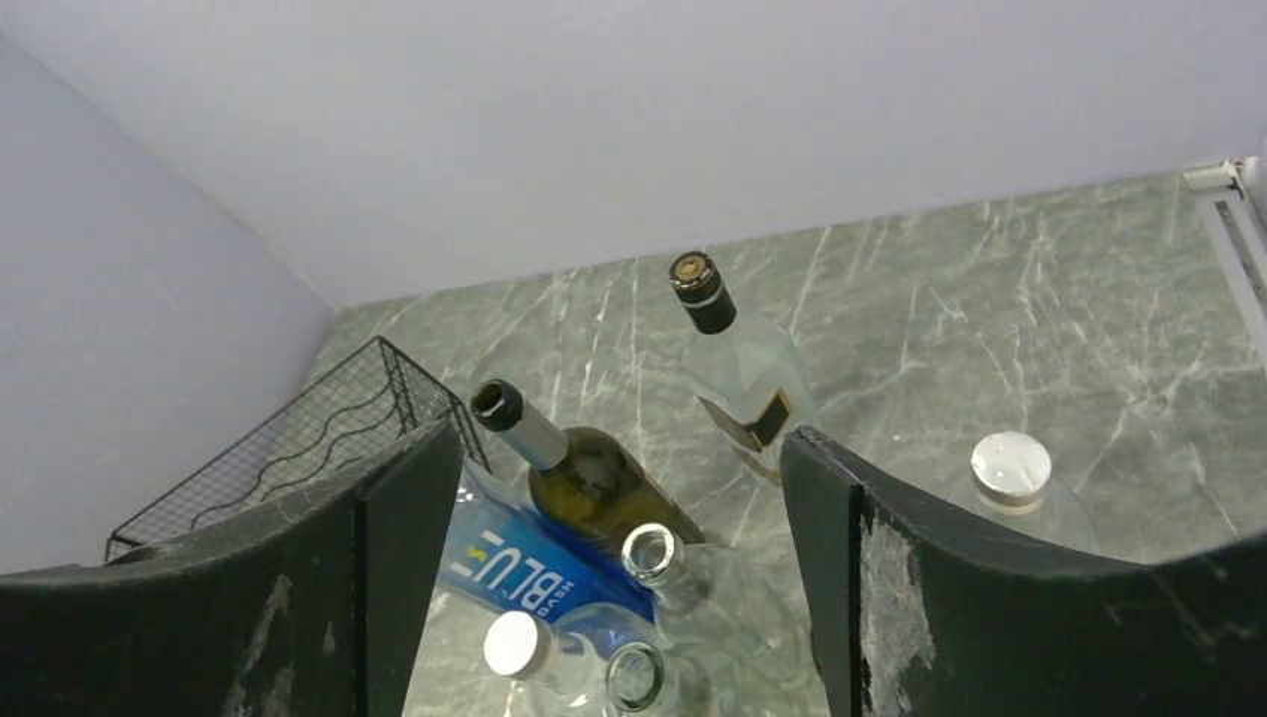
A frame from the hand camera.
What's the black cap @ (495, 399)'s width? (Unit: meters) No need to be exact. 0.03 meters
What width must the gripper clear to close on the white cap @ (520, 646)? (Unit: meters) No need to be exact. 0.04 meters
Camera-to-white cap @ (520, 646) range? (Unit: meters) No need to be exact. 0.35 meters
